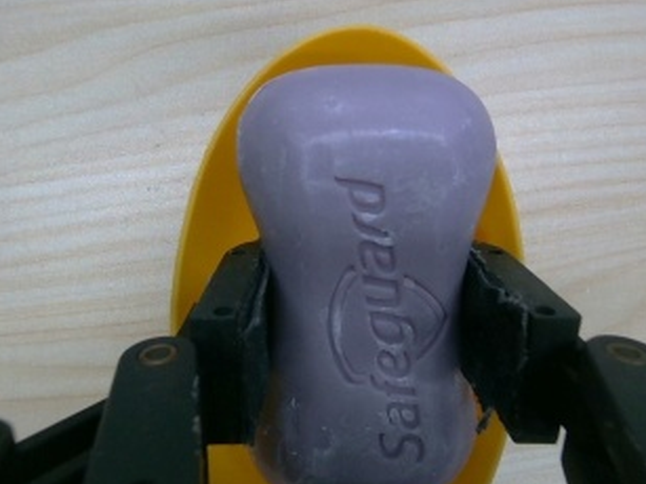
Seen from the camera, point (270, 45) lies at a depth of 15.6 centimeters.
The camera sees the purple soap bar near (365, 274) at a depth of 7.6 centimeters.
Point (120, 243) is at a depth of 14.8 centimeters.
